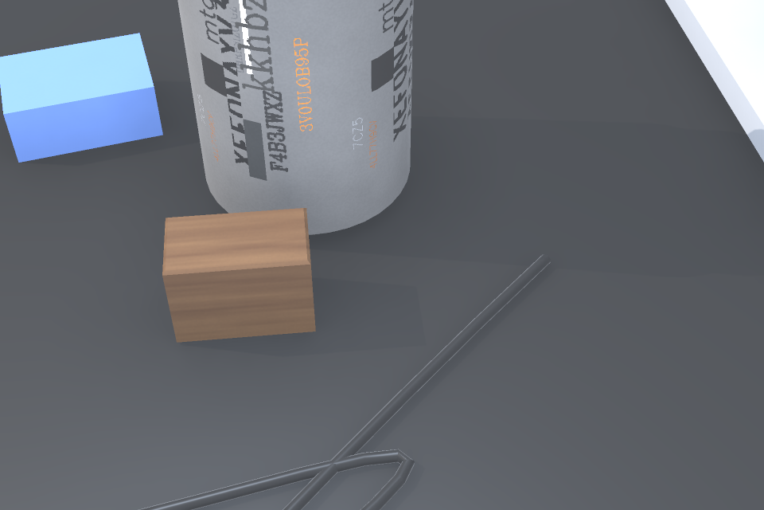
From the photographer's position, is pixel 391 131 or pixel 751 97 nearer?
pixel 391 131

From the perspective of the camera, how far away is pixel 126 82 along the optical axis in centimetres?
37.8

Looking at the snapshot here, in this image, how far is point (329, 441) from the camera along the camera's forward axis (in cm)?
29.9

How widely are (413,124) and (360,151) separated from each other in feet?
0.230

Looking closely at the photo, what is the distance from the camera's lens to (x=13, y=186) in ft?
1.223

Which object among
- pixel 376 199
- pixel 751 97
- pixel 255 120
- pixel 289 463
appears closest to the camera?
pixel 289 463

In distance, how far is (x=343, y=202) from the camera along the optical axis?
0.340 meters

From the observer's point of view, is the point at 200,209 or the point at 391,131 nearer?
the point at 391,131

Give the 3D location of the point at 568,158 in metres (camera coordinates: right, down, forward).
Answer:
(0.066, -0.034, 0.382)

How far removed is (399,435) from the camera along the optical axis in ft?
0.985

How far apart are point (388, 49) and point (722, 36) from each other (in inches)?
6.53

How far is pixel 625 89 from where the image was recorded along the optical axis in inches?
16.13

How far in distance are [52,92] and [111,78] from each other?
2.0 centimetres

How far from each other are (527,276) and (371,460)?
83 millimetres

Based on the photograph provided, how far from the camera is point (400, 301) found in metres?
0.335

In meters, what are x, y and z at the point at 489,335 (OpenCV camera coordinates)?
(0.032, 0.024, 0.325)

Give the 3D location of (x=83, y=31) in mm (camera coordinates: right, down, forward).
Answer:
(-120, -90, 438)

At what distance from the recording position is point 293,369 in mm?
317

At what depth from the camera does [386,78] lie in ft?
1.046

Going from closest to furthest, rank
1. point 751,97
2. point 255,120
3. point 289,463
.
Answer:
point 289,463
point 255,120
point 751,97

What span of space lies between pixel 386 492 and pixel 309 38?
0.123 meters

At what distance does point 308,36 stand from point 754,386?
6.32 inches
